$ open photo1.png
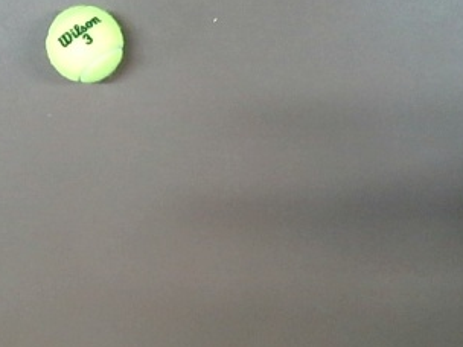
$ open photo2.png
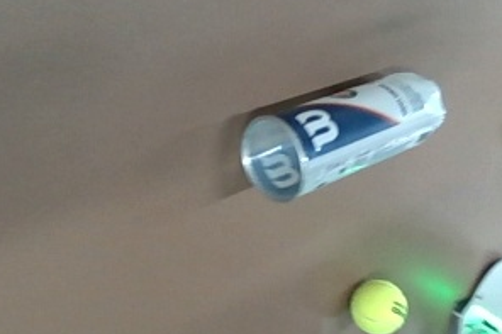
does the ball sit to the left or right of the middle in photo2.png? right
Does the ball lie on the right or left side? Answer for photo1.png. left
